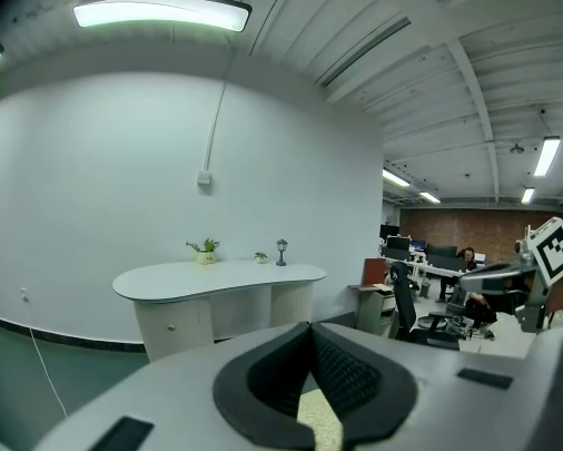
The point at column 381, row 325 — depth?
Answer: 1.33m
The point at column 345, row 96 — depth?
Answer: 1.49m
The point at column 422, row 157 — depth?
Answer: 2.47m
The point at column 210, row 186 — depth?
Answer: 1.17m
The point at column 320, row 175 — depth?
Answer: 1.44m
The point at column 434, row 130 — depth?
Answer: 1.68m
